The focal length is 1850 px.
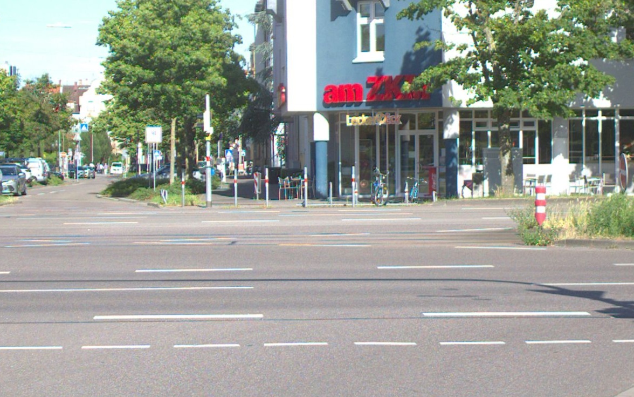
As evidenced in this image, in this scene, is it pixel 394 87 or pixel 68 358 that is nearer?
pixel 68 358

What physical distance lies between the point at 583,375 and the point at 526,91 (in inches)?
1498

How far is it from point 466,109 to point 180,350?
47330mm

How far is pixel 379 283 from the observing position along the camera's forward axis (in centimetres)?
2071

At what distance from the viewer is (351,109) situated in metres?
64.2

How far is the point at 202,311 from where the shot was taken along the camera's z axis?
17.6 meters

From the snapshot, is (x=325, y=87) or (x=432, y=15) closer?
(x=432, y=15)

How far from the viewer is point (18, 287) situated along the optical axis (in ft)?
67.8

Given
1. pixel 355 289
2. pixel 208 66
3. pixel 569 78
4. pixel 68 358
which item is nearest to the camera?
pixel 68 358

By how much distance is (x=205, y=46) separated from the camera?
248 ft

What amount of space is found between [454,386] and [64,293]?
8256 mm

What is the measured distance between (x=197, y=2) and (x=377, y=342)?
62560 millimetres

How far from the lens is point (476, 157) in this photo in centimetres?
6225

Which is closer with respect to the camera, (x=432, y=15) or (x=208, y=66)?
(x=432, y=15)

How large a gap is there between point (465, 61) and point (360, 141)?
12.1 meters

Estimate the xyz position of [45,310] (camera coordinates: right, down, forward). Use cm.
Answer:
(-265, 109, 1798)

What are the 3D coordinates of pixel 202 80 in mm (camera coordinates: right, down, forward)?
(-4705, -4835, 76186)

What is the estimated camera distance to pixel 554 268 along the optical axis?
2291 cm

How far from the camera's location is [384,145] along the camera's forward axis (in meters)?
64.7

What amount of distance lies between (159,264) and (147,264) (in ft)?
0.88

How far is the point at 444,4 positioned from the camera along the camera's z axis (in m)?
51.6

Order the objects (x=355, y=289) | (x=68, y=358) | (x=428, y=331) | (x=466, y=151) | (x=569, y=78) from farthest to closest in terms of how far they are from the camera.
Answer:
(x=466, y=151) → (x=569, y=78) → (x=355, y=289) → (x=428, y=331) → (x=68, y=358)

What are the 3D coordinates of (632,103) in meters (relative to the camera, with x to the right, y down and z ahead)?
(10.58, -3.14, 62.23)
